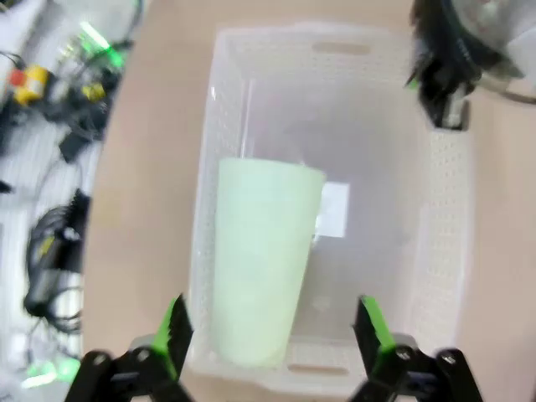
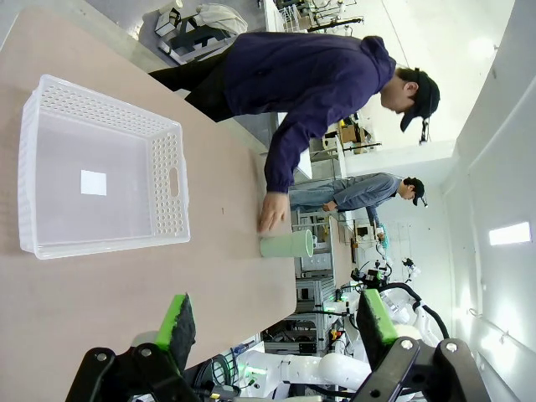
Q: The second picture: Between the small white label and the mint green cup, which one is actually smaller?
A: small white label
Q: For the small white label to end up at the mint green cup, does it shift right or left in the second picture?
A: right
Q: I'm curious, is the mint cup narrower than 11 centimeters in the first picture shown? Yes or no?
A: Yes.
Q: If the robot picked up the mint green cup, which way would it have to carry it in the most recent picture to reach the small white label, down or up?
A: up
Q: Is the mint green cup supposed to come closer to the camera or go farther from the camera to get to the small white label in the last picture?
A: closer
